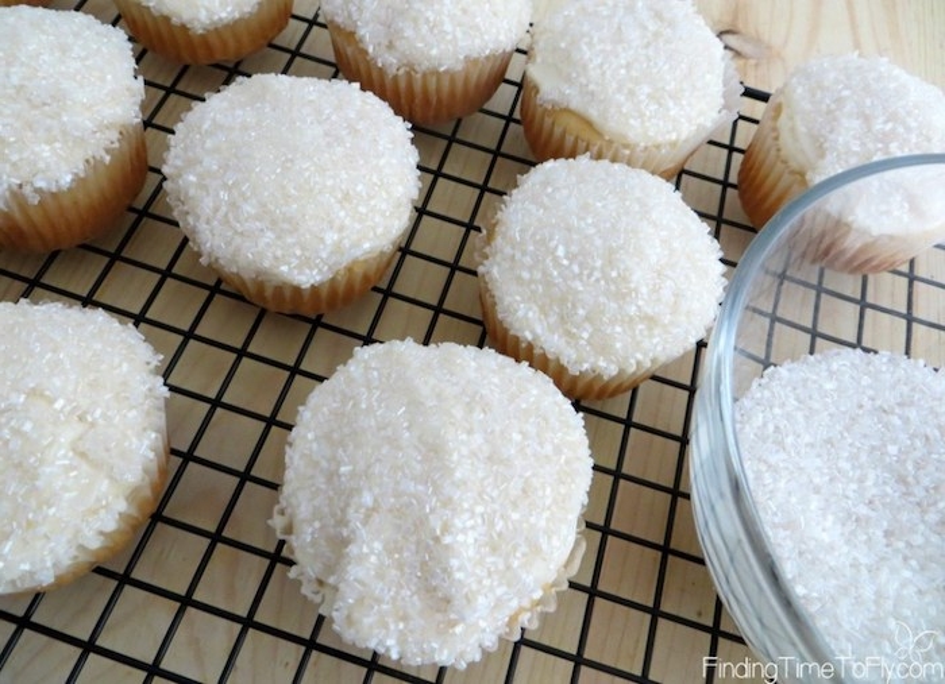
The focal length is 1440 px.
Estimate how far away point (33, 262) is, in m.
0.407
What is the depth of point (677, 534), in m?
0.384
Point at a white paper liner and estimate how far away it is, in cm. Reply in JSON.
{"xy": [767, 170], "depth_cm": 42.0}
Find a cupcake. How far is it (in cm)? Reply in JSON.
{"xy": [435, 499], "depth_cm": 34.0}
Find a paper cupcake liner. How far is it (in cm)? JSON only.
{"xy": [597, 145], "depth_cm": 41.3}
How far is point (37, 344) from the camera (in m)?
0.355
